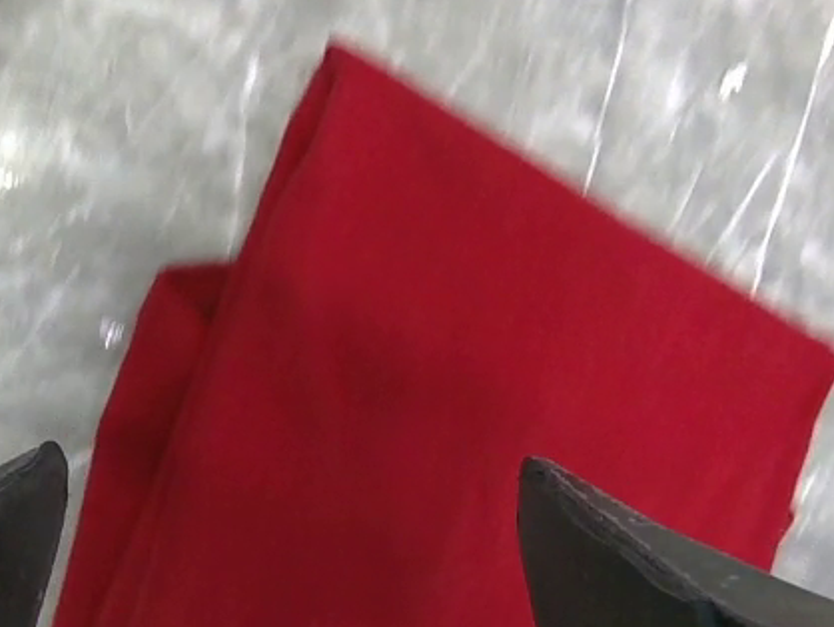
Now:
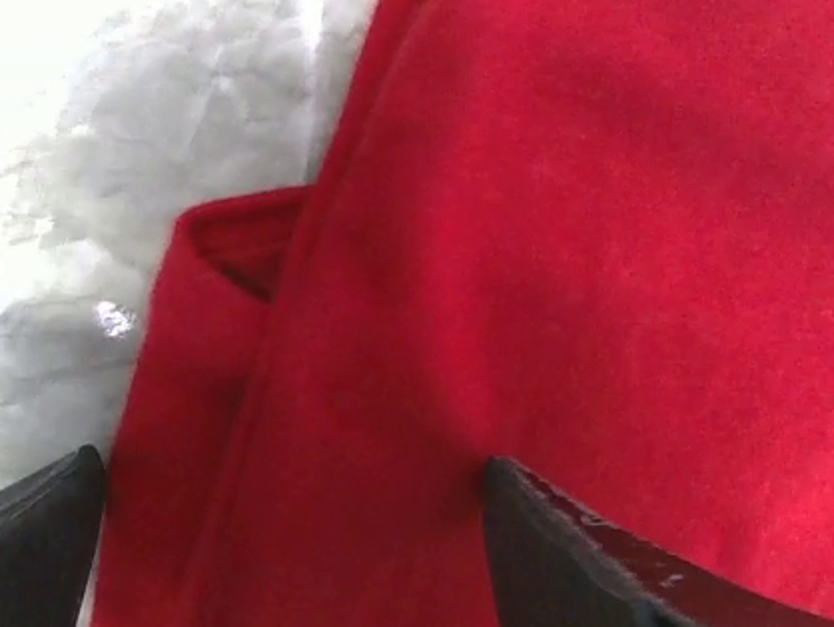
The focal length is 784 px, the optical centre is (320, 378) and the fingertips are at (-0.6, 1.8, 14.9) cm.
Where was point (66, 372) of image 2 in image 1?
[76, 367]
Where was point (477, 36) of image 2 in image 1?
[328, 183]
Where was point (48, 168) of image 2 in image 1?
[79, 240]
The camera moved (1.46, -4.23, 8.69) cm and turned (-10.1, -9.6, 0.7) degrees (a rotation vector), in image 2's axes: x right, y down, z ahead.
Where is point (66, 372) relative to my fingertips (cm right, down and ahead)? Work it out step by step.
In image 1: (76, 367)
Lens distortion: small
With the camera's turn undone = (76, 367) rotated by (10.1, 9.6, -0.7) degrees = (211, 232)
Disparity in x = 211 − 66 = 145 px
Pixels from centre = 211 − 320 = -109 px
Depth = (focal length × move right − pixels from centre × move ahead) / disparity = (784 × 1.46 − (-109) × 8.69) / 145 = (1144.64 − (-947.21)) / 145 = 2091.85 / 145 = 14.4 cm
Right of the camera = (x − centre x) × depth / focal length = (66 − 320) × 14.4 / 784 = -4.7 cm
Down from the camera = (y − centre y) × depth / focal length = (372 − 378) × 14.4 / 784 = -0.1 cm
From the fingertips = (right, down, depth) − fingertips = (-4.7, -0.1, 14.4) − (-0.6, 1.8, 14.9) = (-4.1, -1.9, -0.5) cm
Would the fingertips close on that exact spot? maybe
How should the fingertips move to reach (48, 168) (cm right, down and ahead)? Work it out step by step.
In image 1: (79, 240)
Lens distortion: small
With the camera's turn undone = (79, 240) rotated by (10.1, 9.6, -0.7) degrees = (207, 101)
Disparity in x = 207 − 48 = 159 px
Pixels from centre = 207 − 320 = -113 px
Depth = (focal length × move right − pixels from centre × move ahead) / disparity = (784 × 1.46 − (-113) × 8.69) / 159 = (1144.64 − (-981.97)) / 159 = 2126.61 / 159 = 13.4 cm
Right of the camera = (x − centre x) × depth / focal length = (48 − 320) × 13.4 / 784 = -4.6 cm
Down from the camera = (y − centre y) × depth / focal length = (168 − 378) × 13.4 / 784 = -3.6 cm
From the fingertips = (right, down, depth) − fingertips = (-4.6, -3.6, 13.4) − (-0.6, 1.8, 14.9) = (-4.0, -5.4, -1.5) cm
Would the fingertips close on that exact spot? no
